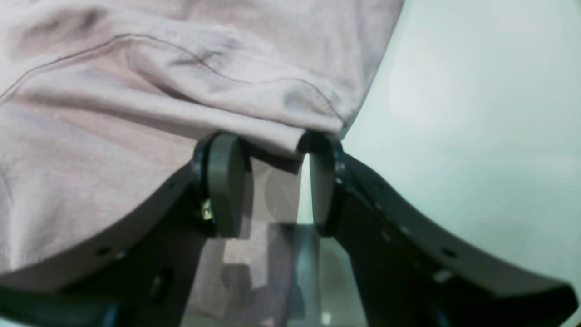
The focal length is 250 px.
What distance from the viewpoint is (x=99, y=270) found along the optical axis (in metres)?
0.05

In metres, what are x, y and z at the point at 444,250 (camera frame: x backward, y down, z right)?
(-0.053, 0.018, 0.033)

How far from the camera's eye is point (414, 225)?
0.199 ft

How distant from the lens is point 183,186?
78mm

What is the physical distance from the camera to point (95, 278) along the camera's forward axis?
46mm

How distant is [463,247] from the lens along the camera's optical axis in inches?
2.13

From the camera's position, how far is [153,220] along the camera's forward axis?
0.209ft

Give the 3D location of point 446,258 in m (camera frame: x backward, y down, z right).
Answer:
(-0.050, 0.019, 0.032)

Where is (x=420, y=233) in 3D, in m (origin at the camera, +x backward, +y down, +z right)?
(-0.058, 0.016, 0.030)

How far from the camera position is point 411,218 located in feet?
0.21

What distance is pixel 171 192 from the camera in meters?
0.08

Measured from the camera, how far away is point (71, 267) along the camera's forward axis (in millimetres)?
47
